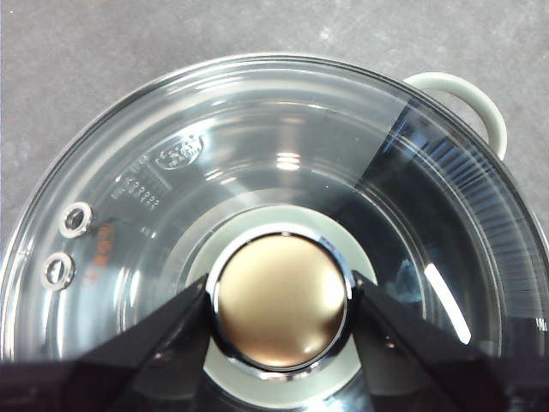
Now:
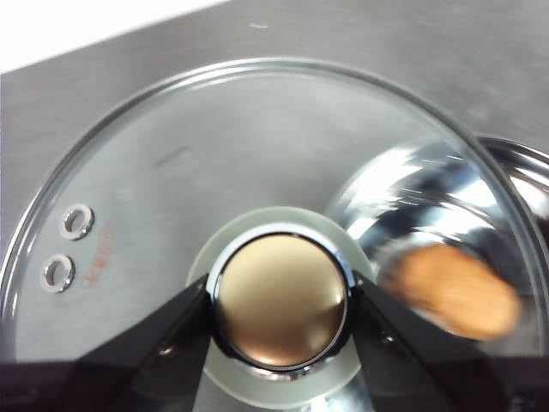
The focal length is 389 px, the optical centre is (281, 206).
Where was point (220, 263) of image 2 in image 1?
moved
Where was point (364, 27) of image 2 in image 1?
out of view
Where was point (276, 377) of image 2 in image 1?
moved
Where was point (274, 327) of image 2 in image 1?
moved
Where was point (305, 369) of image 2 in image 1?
moved
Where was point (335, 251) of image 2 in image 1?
moved
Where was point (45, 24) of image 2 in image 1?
out of view
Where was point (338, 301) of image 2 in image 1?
moved
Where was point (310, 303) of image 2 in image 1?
moved
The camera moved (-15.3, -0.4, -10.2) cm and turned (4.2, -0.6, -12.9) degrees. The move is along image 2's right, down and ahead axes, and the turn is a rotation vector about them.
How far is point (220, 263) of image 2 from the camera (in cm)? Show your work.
Match in image 1: it moved, so can't triangulate
Estimated depth ≈ 11.3 cm
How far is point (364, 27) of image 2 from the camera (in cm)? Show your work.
Match in image 1: out of view, so can't triangulate
Estimated depth ≈ 51.4 cm
